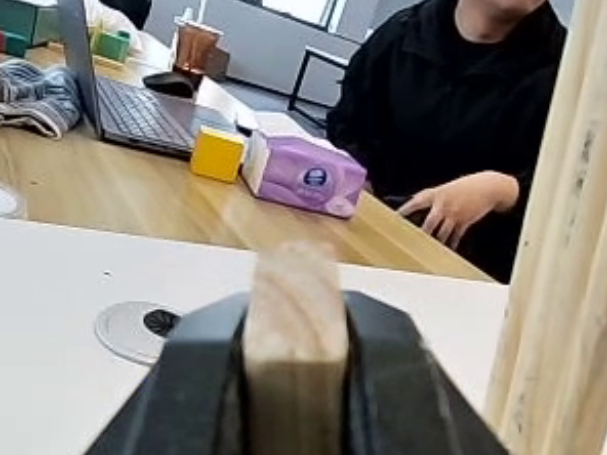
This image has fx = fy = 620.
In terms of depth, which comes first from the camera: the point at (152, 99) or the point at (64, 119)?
the point at (64, 119)

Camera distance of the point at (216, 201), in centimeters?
60 cm

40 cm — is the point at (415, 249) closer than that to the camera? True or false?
false

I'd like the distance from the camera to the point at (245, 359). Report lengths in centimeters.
7 cm

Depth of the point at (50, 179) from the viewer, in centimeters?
51 cm

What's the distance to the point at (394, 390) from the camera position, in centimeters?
7 cm

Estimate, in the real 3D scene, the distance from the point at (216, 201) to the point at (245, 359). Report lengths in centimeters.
53 cm

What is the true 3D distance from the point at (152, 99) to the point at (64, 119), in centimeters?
27 cm

